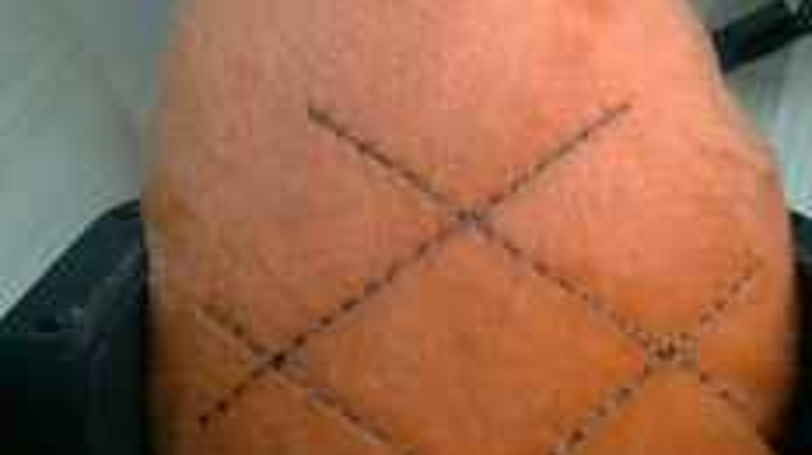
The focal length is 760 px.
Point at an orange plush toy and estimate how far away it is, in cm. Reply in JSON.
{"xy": [467, 225], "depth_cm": 6.4}
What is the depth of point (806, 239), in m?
0.08
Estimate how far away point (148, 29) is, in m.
0.17
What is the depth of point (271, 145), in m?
0.07
